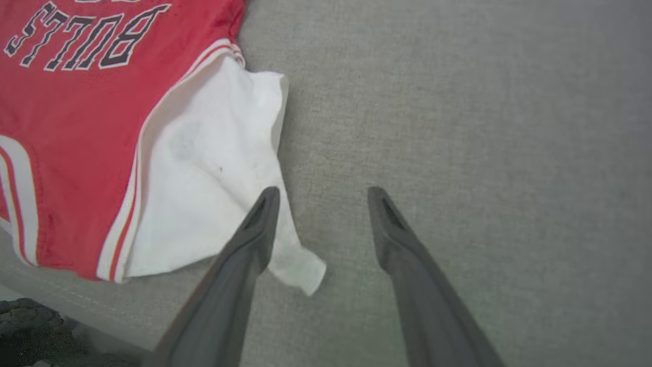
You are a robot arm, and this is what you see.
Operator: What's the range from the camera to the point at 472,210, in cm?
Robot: around 13.2 cm
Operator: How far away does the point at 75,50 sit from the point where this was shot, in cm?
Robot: around 19.0 cm
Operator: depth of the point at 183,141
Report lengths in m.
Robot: around 0.152 m
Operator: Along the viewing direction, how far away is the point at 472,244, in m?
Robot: around 0.129 m
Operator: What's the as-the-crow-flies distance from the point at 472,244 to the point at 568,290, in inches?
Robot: around 2.1 in
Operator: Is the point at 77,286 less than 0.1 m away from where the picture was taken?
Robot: no
